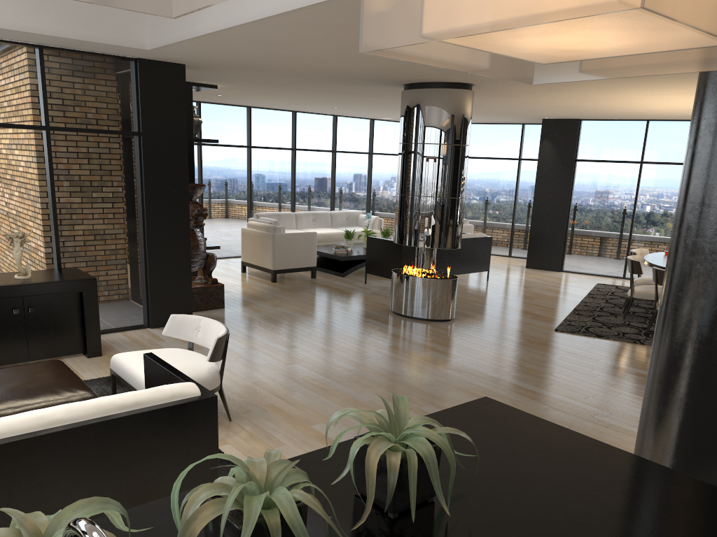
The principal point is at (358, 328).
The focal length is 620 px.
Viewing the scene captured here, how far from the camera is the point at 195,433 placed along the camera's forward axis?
2899mm

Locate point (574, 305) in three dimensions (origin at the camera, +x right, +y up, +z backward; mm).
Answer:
(3058, 308, -8749)

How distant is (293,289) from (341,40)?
15.5ft

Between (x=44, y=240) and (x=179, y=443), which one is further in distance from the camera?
(x=44, y=240)

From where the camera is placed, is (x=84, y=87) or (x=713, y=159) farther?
(x=84, y=87)

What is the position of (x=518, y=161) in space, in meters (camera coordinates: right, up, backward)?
(3.30, 3.42, -12.74)

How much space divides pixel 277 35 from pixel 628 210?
325 inches

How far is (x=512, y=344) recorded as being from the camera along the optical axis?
6707 mm

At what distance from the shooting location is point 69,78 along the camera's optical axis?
227 inches

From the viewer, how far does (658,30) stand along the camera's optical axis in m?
1.00

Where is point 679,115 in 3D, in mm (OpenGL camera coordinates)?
(4957, 3277, -9543)

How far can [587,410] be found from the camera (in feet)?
16.2

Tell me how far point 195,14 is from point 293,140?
729 centimetres

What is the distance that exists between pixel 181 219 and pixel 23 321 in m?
1.98

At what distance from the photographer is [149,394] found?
2794 millimetres

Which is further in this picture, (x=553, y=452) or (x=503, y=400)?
(x=503, y=400)

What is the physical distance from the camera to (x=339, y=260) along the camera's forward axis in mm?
10077

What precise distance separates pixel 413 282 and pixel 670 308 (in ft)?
16.3

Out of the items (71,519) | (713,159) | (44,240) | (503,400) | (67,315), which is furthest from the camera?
(44,240)

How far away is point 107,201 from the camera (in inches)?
245

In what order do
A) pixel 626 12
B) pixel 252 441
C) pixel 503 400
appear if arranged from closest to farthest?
pixel 626 12, pixel 252 441, pixel 503 400

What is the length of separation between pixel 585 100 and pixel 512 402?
4933 mm

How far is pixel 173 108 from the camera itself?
6.33m
